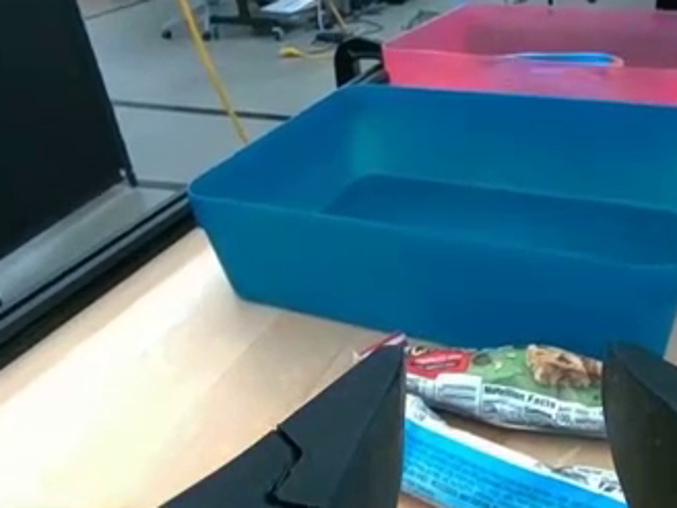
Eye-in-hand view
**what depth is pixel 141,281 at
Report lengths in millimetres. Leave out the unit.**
429

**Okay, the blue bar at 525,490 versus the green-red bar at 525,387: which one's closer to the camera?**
blue bar

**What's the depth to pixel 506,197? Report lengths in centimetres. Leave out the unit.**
45.4

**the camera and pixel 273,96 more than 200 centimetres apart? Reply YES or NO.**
YES

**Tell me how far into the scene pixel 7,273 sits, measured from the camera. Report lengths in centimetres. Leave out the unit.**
221.4

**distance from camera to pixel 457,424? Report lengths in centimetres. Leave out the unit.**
28.3

